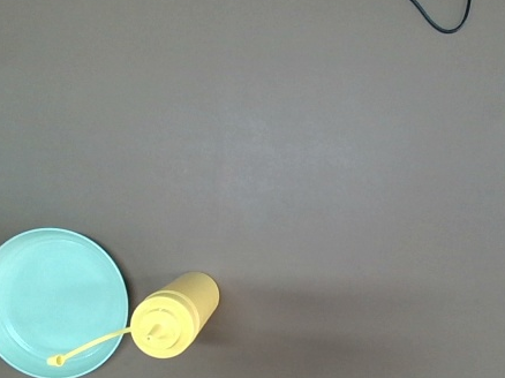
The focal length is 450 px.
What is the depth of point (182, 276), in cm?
57.3
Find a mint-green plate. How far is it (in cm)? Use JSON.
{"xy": [51, 295], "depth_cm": 58.8}
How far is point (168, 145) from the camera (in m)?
0.576
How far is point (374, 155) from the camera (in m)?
0.569
